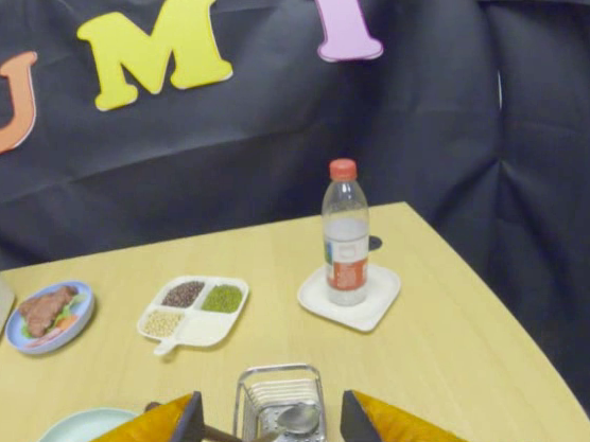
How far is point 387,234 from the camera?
642 mm

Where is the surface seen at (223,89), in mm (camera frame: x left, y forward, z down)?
(165, 749, -364)

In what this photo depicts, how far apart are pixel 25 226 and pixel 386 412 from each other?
1.032 meters

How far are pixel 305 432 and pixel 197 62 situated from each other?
2.764 ft

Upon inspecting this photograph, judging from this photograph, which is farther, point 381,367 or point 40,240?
point 40,240

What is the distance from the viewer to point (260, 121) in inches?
31.10

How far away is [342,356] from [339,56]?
0.741 metres

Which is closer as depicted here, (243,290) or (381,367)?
(381,367)

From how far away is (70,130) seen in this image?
70.6 cm

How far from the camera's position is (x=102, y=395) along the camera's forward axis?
0.330 meters

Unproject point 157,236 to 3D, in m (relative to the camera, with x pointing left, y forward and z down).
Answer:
(0.366, 0.864, 0.044)

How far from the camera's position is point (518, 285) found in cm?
80.1

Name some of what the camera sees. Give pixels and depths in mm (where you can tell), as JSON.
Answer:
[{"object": "pale green plate", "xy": [81, 427], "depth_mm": 264}, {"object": "wire cutlery holder", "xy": [282, 419]}, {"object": "tabletop", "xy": [462, 360], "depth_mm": 338}]

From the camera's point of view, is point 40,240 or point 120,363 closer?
point 120,363

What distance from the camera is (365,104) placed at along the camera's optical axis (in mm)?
796

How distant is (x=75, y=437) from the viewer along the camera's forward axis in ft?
0.825

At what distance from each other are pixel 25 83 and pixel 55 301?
0.669 metres

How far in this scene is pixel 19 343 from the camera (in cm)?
39.9
